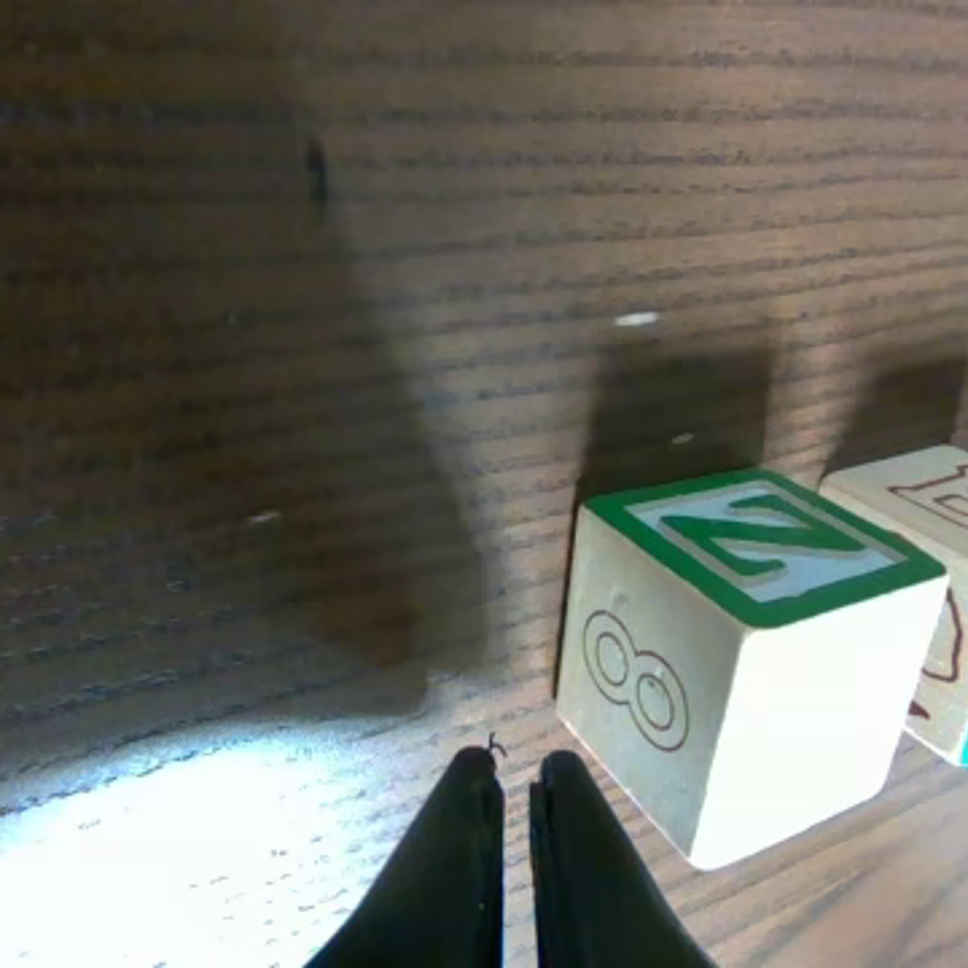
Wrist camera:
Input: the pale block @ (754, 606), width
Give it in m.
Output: Around 0.038 metres, I'd say.
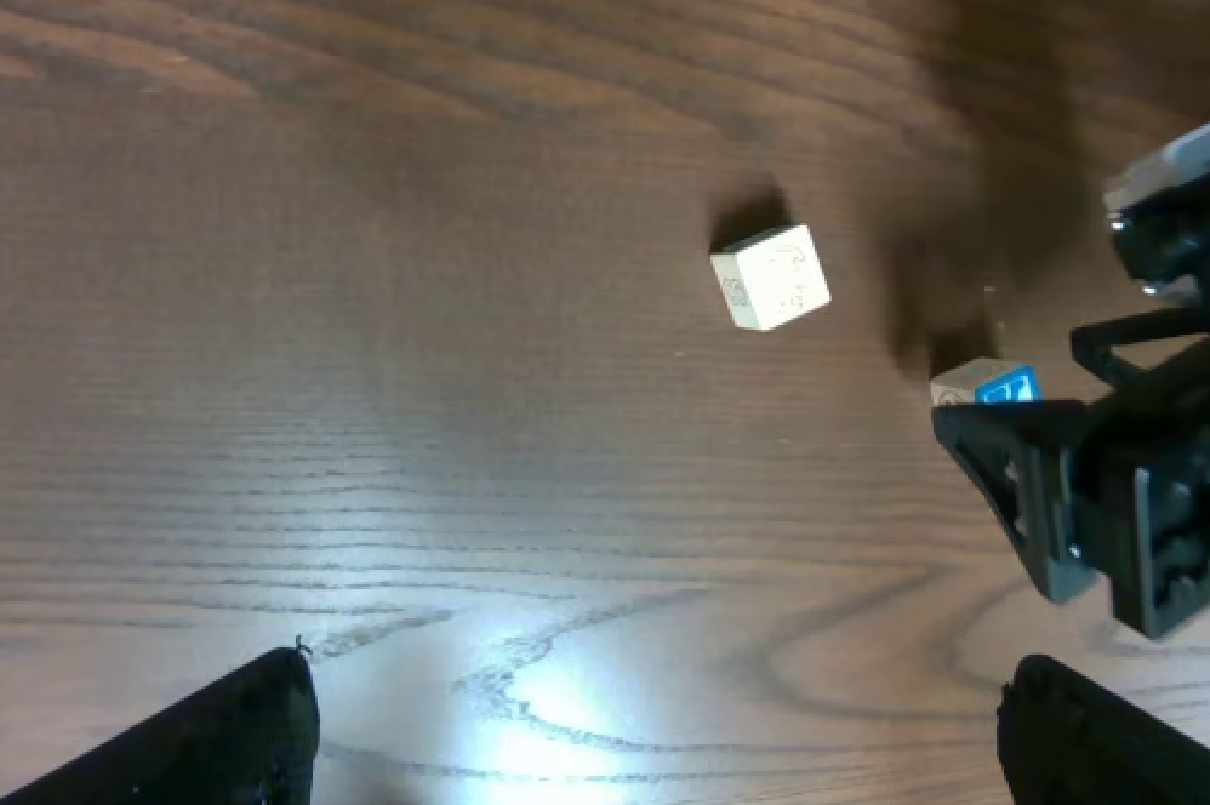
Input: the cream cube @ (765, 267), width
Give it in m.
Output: Around 0.035 metres, I'd say.
